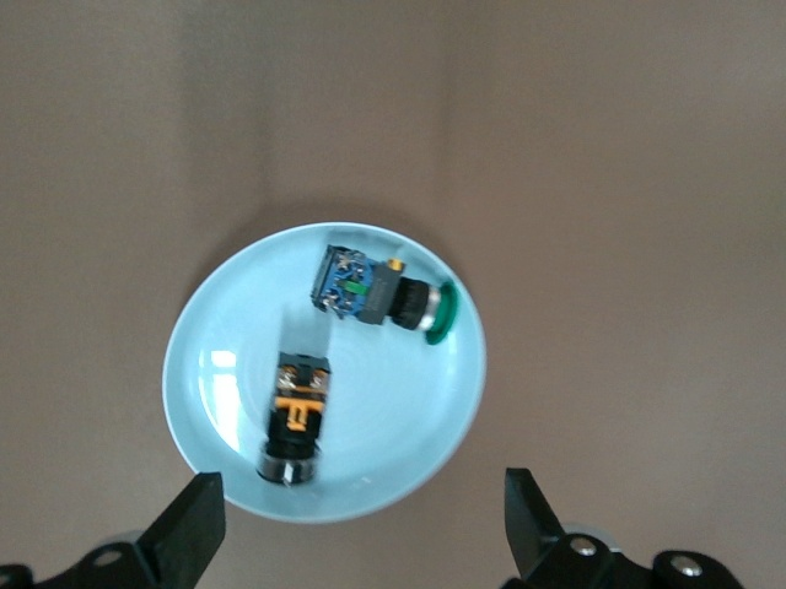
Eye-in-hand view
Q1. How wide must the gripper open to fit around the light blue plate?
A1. 184 millimeters

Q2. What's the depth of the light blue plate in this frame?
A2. 309 millimeters

